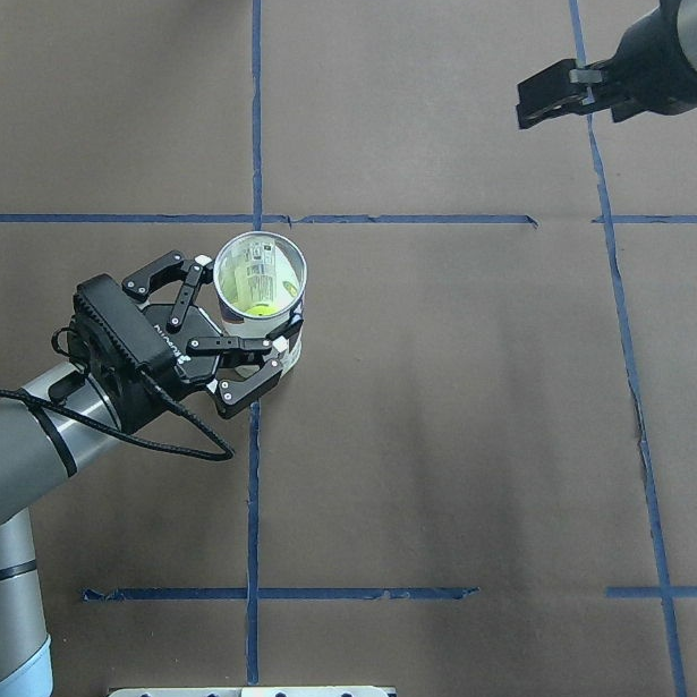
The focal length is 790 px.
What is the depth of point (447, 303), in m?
0.863
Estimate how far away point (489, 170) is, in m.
0.924
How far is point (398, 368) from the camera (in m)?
0.835
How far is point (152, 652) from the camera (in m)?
0.737
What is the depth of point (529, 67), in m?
0.975
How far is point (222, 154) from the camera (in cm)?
92.8
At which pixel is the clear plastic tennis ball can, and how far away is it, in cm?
(260, 270), 71.4 cm
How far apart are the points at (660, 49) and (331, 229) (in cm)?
42.4
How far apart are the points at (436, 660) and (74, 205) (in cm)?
60.6
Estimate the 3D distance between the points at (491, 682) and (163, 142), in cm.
66.5
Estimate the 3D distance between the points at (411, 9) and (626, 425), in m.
0.566
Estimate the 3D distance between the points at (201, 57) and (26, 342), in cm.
40.9
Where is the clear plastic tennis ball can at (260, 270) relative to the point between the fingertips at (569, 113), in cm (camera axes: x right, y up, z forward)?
-26.9, -13.4, 2.6
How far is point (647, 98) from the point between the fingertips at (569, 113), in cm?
13.5
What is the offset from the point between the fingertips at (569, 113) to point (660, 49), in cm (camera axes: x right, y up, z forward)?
-0.2, 0.1, -16.5
